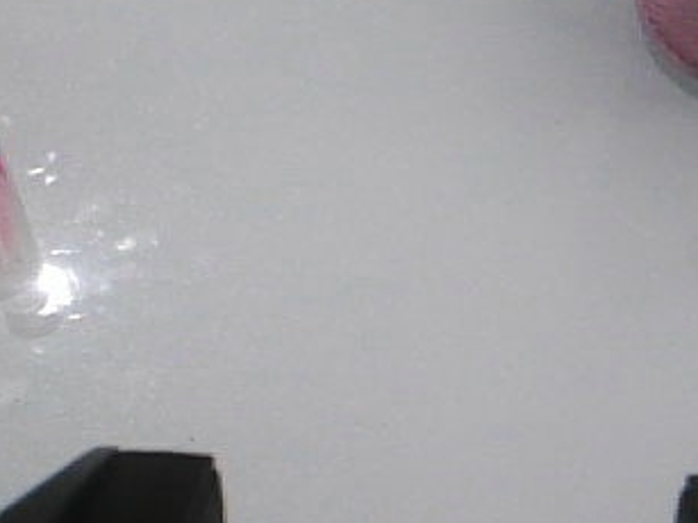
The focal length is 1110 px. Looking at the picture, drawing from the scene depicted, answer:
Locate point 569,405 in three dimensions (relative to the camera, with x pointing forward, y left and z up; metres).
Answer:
(0.323, -0.065, -0.043)

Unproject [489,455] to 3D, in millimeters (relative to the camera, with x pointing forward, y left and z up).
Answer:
(316, -40, -56)

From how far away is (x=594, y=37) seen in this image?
0.39m

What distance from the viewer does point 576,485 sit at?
311 millimetres

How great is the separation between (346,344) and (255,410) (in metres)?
0.03

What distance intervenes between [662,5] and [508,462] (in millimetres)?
169

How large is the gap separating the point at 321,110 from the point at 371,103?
0.67 inches

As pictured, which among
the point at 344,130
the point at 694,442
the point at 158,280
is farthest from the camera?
the point at 344,130

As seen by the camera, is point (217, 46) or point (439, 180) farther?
point (217, 46)

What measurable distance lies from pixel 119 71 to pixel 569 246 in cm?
16.0

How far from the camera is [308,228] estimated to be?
353mm

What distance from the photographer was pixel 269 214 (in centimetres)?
35.5

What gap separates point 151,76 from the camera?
38.3 cm

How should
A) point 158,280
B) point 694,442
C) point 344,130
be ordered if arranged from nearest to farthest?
point 694,442
point 158,280
point 344,130

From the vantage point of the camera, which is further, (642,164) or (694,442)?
(642,164)

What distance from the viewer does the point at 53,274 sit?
34.5cm

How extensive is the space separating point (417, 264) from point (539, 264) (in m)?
0.04

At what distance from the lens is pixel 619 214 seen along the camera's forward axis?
355 mm

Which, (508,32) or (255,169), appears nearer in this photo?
(255,169)

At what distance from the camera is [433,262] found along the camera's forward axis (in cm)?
34.7

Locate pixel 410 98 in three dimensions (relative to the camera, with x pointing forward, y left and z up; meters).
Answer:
(0.378, -0.021, 0.055)

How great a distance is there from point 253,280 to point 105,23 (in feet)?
0.37

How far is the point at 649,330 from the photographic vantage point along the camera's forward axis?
33.4cm
